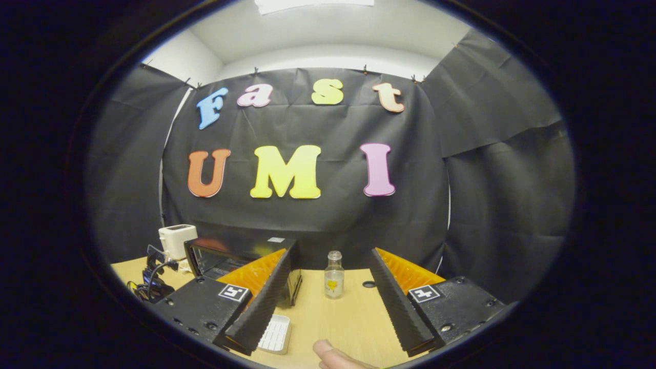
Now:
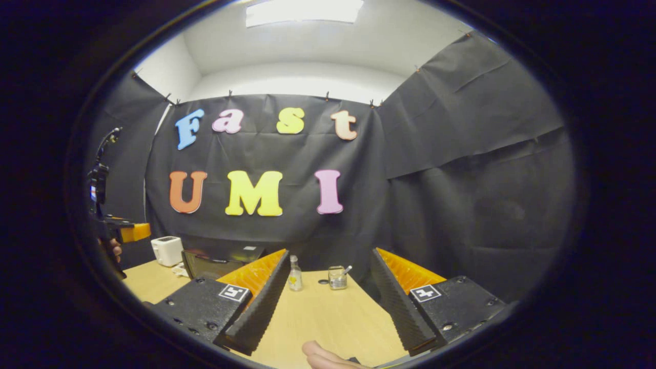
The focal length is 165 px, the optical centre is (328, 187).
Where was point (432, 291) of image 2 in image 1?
on the gripper
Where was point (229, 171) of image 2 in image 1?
[257, 147]
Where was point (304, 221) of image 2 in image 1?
[347, 205]
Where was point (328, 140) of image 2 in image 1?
[372, 111]
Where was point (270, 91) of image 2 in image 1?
[301, 66]
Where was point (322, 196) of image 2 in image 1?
[370, 174]
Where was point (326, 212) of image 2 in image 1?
[375, 194]
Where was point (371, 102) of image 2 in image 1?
[413, 78]
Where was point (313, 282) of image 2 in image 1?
[357, 285]
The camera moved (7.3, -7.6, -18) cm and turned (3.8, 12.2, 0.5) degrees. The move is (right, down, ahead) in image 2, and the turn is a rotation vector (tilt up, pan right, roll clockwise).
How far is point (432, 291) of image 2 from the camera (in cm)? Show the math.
In image 1: it moves with the camera, so can't triangulate
Depth ≈ 6.0 cm
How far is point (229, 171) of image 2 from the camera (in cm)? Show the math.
In image 1: (257, 147)
Lens distortion: too large to triangulate
Depth ≈ 89.6 cm
